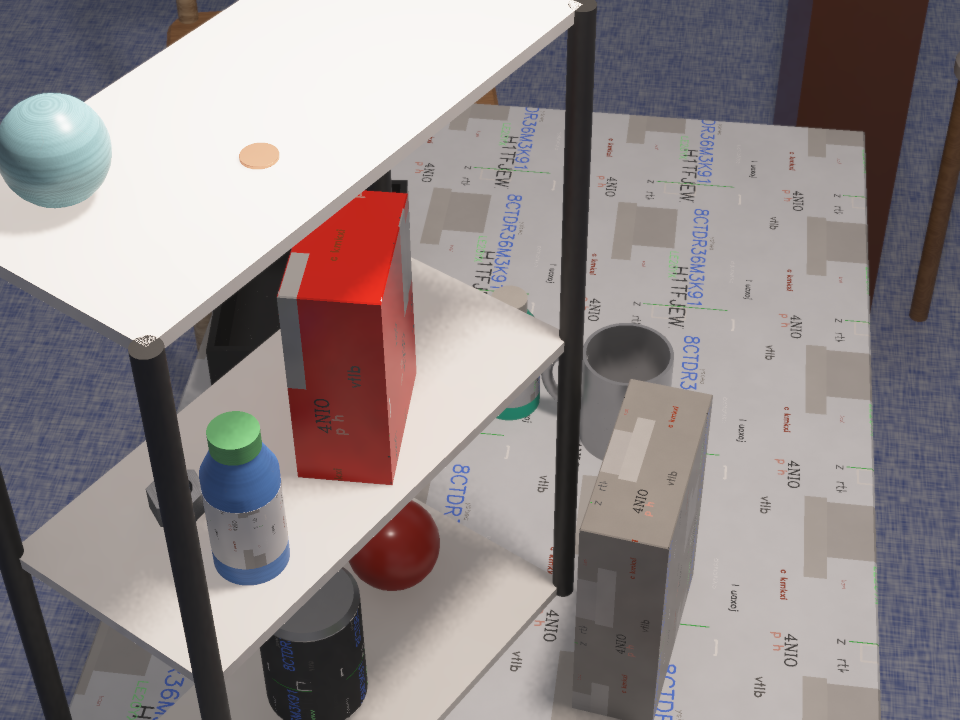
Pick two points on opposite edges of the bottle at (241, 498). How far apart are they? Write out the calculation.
Real size ≈ 4.5 cm
Edges: (204, 504), (282, 492)
Size in pixels = √((282 - 204)² + (504 - 492)²) = 79 px
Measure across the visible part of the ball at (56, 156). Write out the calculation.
Real size ≈ 5.5 cm
Edges: (56, 93), (56, 207)
Size in pixels = 207 - 93 = 114 px
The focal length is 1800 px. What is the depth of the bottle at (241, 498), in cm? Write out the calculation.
Depth = focal length · real size / size in pixels = 1800 · 4.5 / 79 = 102.5 cm
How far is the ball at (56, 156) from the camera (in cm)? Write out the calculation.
Depth = focal length · real size / size in pixels = 1800 · 5.5 / 114 = 86.8 cm
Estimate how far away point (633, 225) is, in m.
1.72
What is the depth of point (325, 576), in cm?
107.2
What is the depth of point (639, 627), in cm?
123.5
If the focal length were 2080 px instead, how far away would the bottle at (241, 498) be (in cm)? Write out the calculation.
Depth = focal length · real size / size in pixels = 2080 · 4.5 / 79 = 118.5 cm
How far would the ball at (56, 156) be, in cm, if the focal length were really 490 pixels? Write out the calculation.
Depth = focal length · real size / size in pixels = 490 · 5.5 / 114 = 23.6 cm
